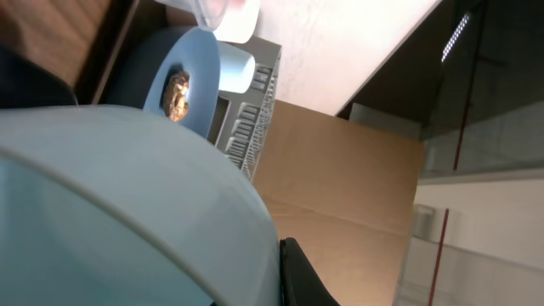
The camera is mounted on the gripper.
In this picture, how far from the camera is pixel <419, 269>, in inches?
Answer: Roughly 124.6 in.
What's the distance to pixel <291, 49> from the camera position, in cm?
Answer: The depth is 78.4 cm.
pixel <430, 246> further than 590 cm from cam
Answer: No
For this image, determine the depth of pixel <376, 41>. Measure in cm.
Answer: Its depth is about 64.7 cm.
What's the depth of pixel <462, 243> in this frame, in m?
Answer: That's 2.841 m.
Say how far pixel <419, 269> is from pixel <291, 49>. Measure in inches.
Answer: About 130.7 in.
